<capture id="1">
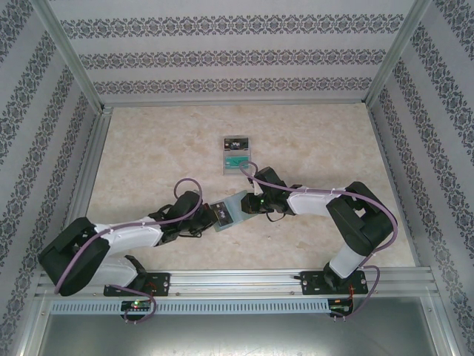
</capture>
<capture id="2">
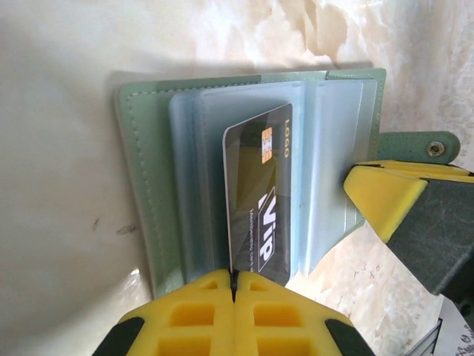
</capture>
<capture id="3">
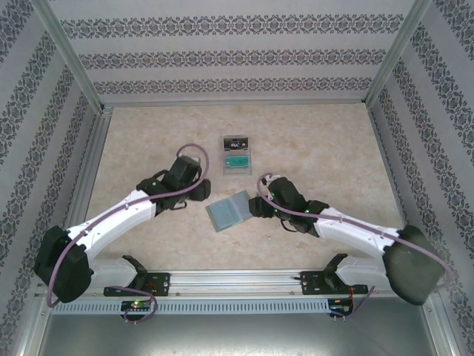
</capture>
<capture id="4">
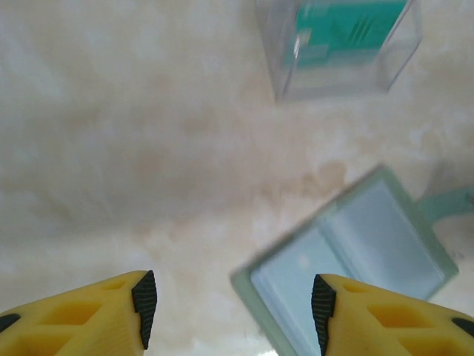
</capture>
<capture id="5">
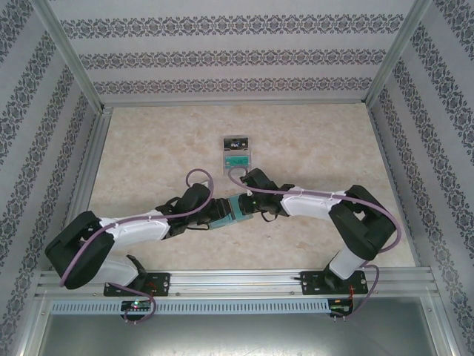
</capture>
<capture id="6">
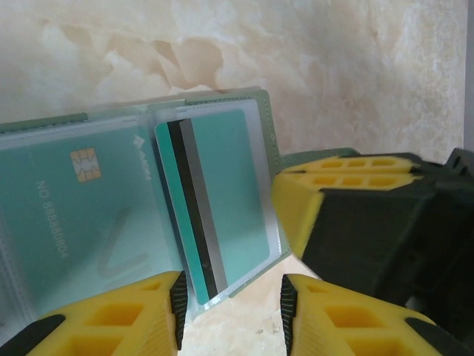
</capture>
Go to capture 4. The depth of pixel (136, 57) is 0.23 m.
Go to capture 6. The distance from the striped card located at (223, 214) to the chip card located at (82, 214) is 0.07 m.
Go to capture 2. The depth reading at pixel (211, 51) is 0.10 m.
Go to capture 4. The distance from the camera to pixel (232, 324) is 0.21 m.
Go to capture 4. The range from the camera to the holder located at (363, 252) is 0.22 m.
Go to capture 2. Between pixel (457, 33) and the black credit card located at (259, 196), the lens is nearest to the black credit card located at (259, 196).
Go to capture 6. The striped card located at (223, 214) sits 0.15 m from the camera.
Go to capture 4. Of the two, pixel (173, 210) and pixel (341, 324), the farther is pixel (173, 210).
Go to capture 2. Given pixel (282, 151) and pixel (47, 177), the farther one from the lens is pixel (282, 151).
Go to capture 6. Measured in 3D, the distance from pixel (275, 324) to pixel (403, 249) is 0.11 m.
